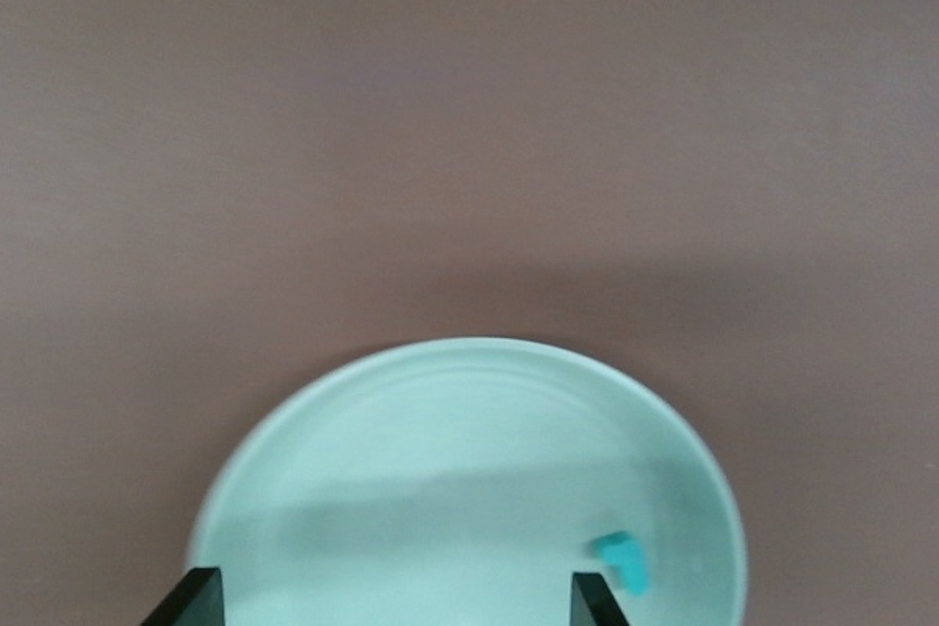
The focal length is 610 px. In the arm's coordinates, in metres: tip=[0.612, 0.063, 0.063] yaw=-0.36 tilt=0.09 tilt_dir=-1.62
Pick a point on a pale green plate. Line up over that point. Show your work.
Pale green plate: at (398, 528)
Going straight down, the gripper lands at: (407, 489)
Gap right in the picture ≈ -0.005 m
Gap up in the picture ≈ -0.016 m
Picture right, in the arm's axes = (cos(yaw), sin(yaw)) = (cos(-0.36), sin(-0.36)) = (0.936, -0.352)
Picture up, in the arm's axes = (-sin(yaw), cos(yaw)) = (0.352, 0.936)
Move = gap right × picture right + gap up × picture up = -0.005 × (0.936, -0.352) + (-0.016) × (0.352, 0.936) = (-0.010, -0.013) m
Goal = tip + move = (0.612, 0.063) + (-0.010, -0.013) = (0.602, 0.050) m
Length of the move = √((-0.010)² + (-0.013)²) = 0.016 m
Lined up to begin with (within 0.02 m)? 0.016 < 0.02, so yes
